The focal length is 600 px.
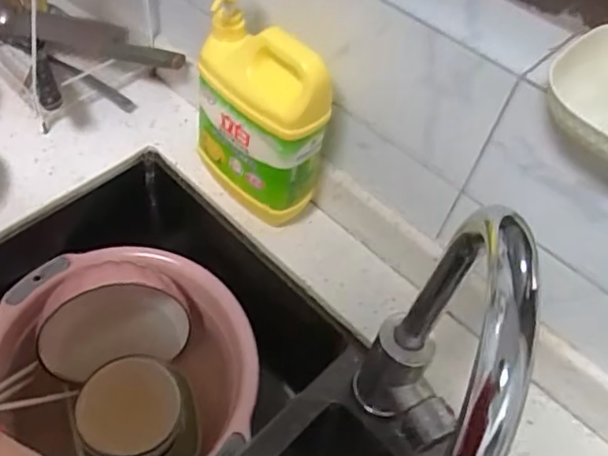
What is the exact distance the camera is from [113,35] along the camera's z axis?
0.79 m

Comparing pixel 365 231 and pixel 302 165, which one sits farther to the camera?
pixel 365 231

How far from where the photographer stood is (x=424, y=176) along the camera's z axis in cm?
60.5

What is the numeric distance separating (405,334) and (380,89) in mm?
228

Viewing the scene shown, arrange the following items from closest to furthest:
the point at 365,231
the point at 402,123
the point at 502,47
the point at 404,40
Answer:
the point at 502,47 < the point at 404,40 < the point at 402,123 < the point at 365,231

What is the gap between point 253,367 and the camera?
760 millimetres

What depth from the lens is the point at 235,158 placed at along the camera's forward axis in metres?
0.64

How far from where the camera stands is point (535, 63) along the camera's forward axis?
1.543 ft

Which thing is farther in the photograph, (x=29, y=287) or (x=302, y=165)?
(x=29, y=287)

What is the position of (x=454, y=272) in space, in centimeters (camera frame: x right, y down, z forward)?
(9.9, 2.9, 42.5)

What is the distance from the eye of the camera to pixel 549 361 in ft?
1.93

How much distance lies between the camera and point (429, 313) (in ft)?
1.56

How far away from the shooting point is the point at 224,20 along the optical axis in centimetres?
57.2

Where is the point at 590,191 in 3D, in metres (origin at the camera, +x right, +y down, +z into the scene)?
(0.210, -0.029, 0.474)

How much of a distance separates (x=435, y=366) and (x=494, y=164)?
7.33 inches

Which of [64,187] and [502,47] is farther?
[64,187]

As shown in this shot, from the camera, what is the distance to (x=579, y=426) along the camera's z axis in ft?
1.96

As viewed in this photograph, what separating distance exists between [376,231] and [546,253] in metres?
0.18

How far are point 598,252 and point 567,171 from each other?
0.07 meters

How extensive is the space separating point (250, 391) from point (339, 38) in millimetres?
443

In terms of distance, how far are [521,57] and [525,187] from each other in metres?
0.11

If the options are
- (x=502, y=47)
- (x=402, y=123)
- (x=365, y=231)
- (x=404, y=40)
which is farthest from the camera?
(x=365, y=231)

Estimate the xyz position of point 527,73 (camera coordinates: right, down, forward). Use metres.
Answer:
(0.166, -0.117, 0.465)
